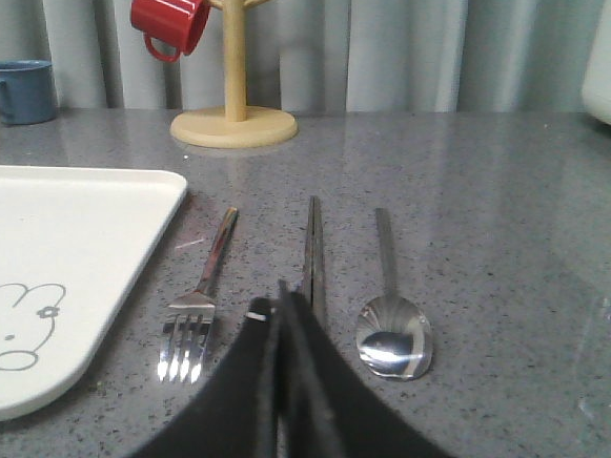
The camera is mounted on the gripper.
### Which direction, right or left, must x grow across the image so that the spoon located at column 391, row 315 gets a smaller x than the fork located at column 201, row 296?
Left.

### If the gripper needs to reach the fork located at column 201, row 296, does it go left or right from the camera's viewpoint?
Left.

